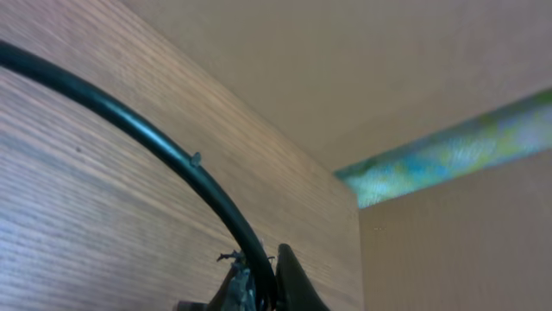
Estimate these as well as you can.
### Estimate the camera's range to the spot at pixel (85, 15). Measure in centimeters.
The spot at pixel (85, 15) sits about 23.6 cm away.

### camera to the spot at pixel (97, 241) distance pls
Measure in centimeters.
Somewhere near 17.6 cm.

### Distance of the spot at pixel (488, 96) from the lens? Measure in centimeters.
29.4 cm.

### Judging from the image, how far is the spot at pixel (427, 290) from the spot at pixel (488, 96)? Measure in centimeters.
Close to 22.3 cm.

